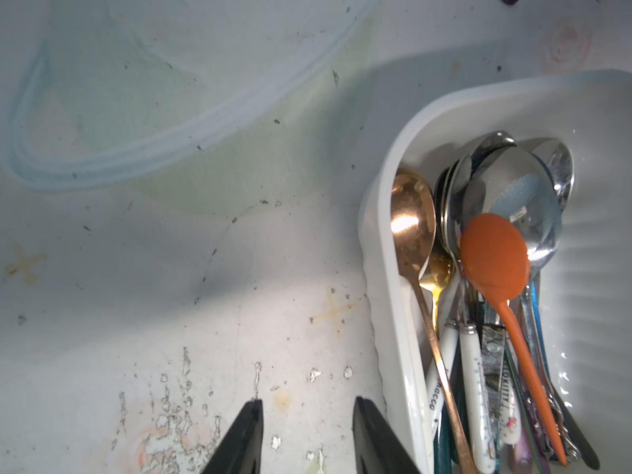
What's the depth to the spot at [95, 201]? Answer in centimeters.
15.4
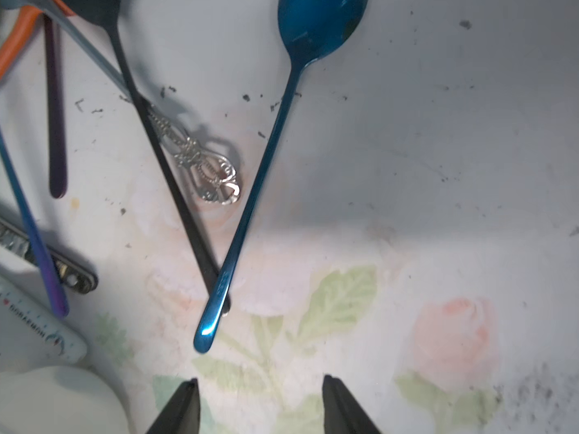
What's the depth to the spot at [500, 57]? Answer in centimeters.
14.8
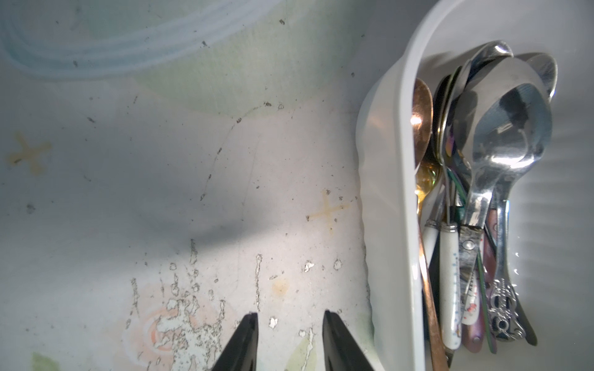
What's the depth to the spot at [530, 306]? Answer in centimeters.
17.3
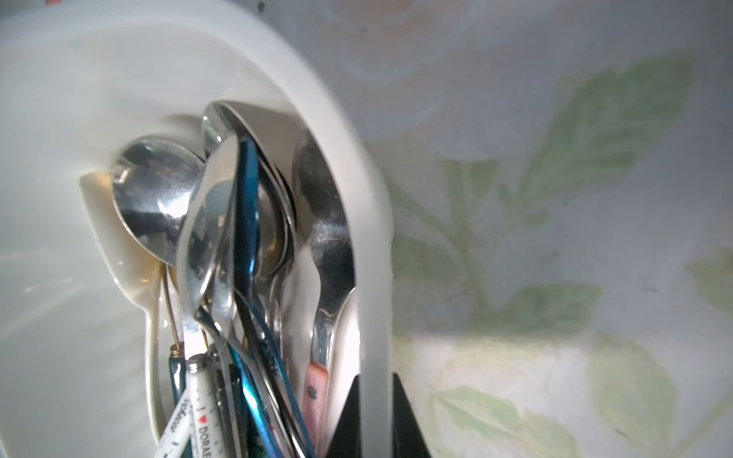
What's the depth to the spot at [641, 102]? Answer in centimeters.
7.9
